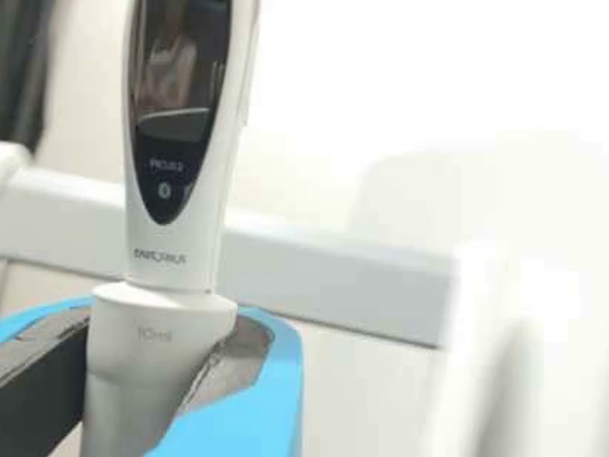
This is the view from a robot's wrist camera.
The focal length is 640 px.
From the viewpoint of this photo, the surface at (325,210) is 106 cm away.
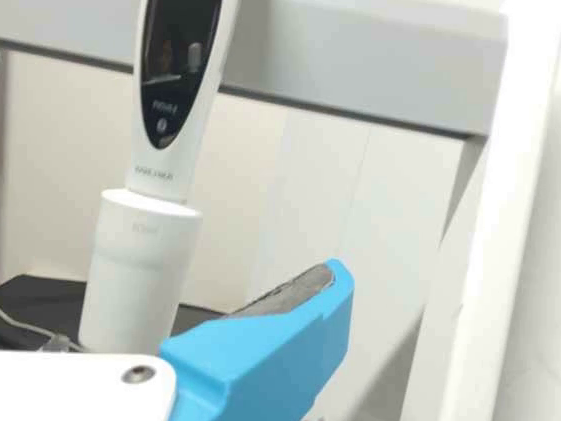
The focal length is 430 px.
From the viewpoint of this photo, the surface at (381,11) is 17 cm away.
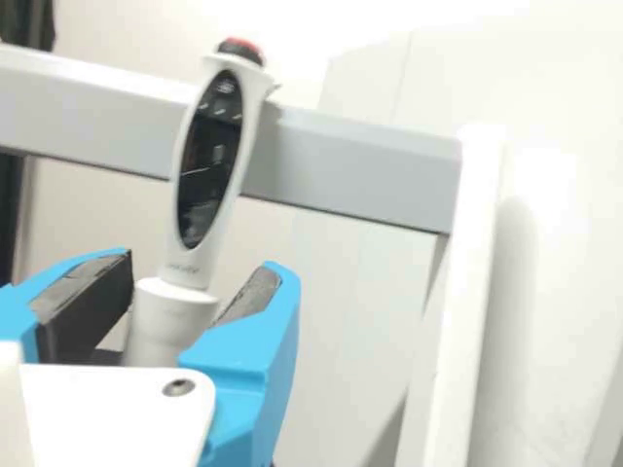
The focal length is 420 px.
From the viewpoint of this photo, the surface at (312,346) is 41 cm away.
